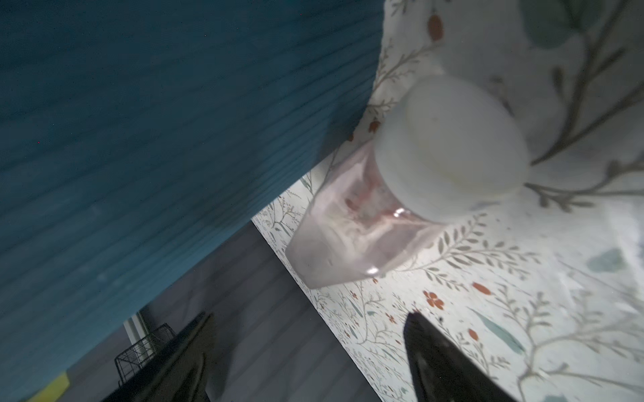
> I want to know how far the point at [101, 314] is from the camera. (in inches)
It's roughly 2.8 inches from the lens.
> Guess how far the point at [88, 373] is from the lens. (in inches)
Maybe 20.2 inches.
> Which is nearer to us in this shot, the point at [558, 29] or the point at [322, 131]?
I'd say the point at [558, 29].
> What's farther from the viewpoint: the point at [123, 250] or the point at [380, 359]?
The point at [380, 359] is deeper.
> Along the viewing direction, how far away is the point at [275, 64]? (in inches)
Depth: 2.8 inches.
